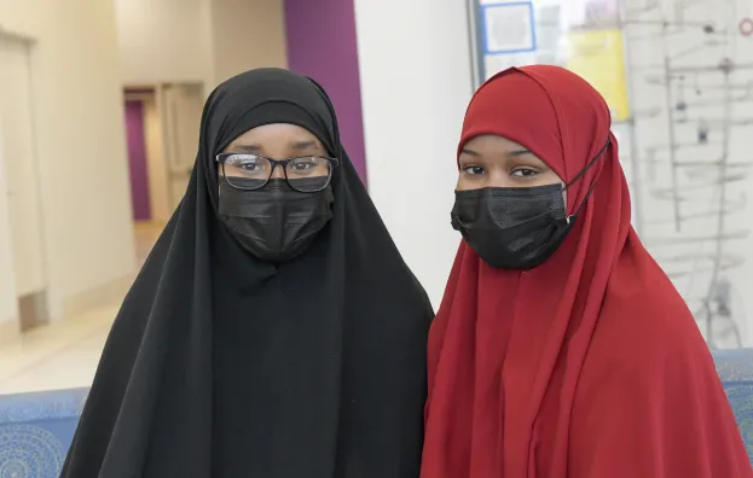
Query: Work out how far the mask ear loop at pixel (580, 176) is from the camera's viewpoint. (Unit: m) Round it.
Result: The mask ear loop at pixel (580, 176) appears at a camera distance of 1.3 m.
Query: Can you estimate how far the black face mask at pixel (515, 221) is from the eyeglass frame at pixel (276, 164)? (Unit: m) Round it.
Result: From the eyeglass frame at pixel (276, 164) to the black face mask at pixel (515, 221) it is 0.3 m.
